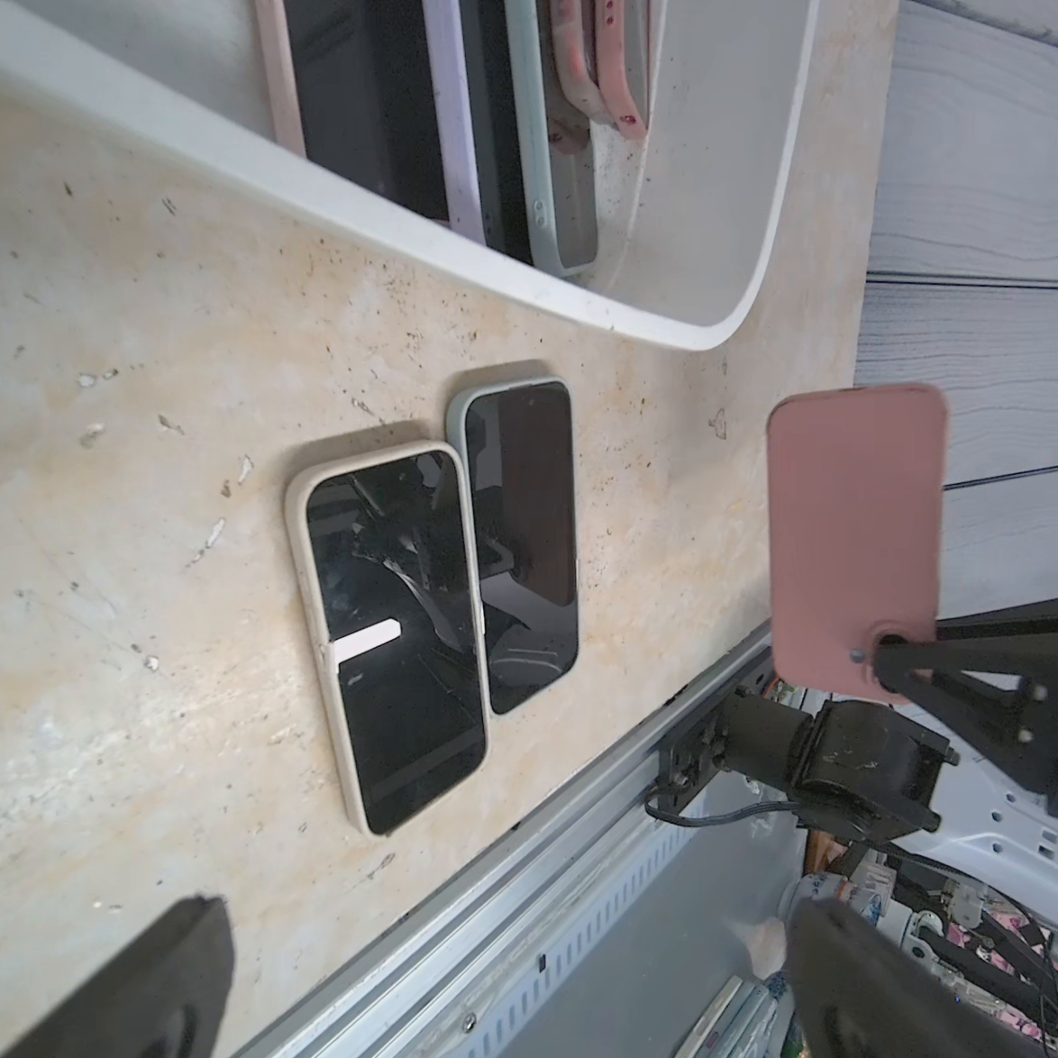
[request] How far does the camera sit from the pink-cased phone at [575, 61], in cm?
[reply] 21.2 centimetres
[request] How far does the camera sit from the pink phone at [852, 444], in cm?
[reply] 27.6 centimetres
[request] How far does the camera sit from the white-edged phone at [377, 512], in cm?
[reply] 22.4 centimetres
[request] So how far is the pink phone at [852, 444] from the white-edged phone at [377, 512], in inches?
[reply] 8.5 inches
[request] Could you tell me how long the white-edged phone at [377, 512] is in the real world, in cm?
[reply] 14.6 centimetres
